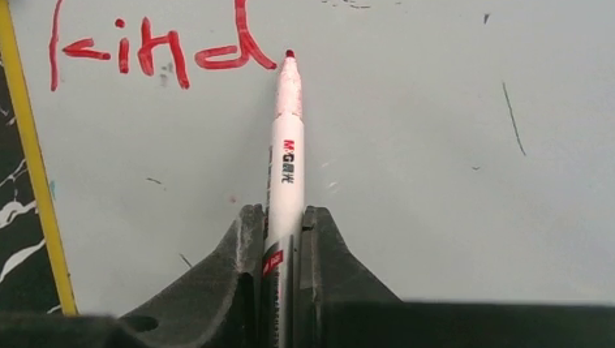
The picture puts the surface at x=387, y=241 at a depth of 23.2 centimeters.
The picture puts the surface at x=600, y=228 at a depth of 23.6 centimeters.
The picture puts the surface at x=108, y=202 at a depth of 21.2 centimeters.
